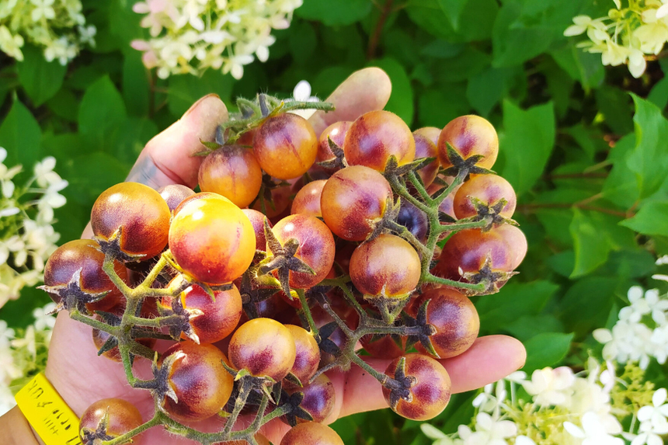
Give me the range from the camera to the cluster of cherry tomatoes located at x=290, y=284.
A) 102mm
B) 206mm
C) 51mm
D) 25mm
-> B)
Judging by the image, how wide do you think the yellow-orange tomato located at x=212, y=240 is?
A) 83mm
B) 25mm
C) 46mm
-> B)
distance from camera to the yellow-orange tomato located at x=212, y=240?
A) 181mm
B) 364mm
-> A)
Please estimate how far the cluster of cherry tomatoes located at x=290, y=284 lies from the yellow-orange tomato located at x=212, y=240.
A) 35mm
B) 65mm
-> A)
